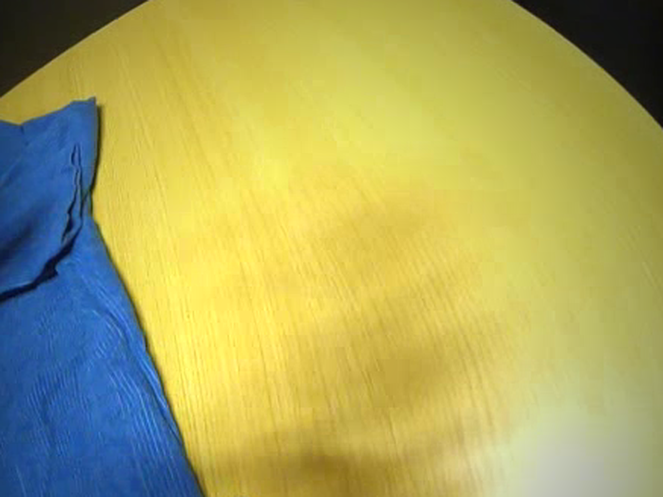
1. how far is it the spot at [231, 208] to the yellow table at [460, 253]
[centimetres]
16.0 cm.
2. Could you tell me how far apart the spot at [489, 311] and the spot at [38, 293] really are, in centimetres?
33.4 cm.
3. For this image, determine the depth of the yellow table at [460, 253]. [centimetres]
27.9 cm.
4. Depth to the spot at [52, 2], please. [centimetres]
44.0 cm.
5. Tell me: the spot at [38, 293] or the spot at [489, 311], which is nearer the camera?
The spot at [489, 311].
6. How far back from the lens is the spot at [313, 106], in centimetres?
35.9 cm.
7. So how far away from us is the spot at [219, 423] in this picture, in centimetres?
26.3 cm.
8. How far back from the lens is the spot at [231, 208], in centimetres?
33.5 cm.
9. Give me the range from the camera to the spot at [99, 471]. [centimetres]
25.3 cm.
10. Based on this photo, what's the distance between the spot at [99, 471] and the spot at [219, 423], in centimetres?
9.1 cm.
